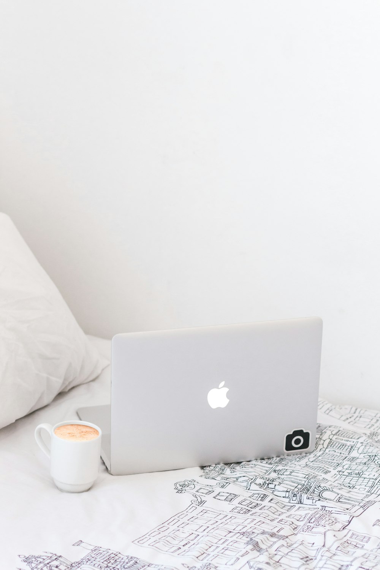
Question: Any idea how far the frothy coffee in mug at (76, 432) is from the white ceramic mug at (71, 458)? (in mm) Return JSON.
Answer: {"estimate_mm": 50}

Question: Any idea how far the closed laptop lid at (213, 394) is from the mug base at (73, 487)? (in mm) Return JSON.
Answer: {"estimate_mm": 280}

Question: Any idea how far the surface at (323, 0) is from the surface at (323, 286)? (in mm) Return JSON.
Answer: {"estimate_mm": 586}

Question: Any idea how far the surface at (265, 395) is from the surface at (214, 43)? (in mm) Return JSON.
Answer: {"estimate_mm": 811}

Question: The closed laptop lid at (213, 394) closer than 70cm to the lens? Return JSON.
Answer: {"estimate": false}

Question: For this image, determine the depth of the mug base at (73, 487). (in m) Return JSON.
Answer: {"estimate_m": 1.375}

